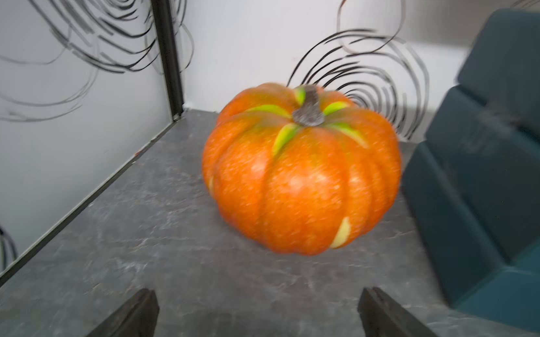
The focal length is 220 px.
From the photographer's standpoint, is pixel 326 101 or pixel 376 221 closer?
pixel 376 221

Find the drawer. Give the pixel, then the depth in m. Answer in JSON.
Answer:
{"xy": [505, 178], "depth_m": 0.194}

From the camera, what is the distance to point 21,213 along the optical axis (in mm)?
258

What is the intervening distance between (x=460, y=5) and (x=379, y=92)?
17.5cm

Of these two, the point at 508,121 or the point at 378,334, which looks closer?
the point at 378,334

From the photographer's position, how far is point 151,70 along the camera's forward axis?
46.8 cm

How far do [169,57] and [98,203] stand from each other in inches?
14.08

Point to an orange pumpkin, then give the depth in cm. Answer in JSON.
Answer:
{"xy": [299, 175], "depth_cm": 18.3}

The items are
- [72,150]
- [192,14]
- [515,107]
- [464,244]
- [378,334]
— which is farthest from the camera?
[192,14]

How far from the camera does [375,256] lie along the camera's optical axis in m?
0.267

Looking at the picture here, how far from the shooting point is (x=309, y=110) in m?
0.240

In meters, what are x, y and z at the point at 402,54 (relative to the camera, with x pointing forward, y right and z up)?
(0.468, 0.269, 0.219)

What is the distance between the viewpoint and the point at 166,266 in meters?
0.226

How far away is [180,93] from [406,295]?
0.578 metres

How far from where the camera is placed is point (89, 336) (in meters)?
0.062

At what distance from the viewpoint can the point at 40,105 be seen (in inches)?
10.50

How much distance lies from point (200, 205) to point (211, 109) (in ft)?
1.143

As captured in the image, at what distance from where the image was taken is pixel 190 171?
13.87 inches

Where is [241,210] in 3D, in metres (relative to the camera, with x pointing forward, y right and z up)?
(0.200, -0.027, -0.036)
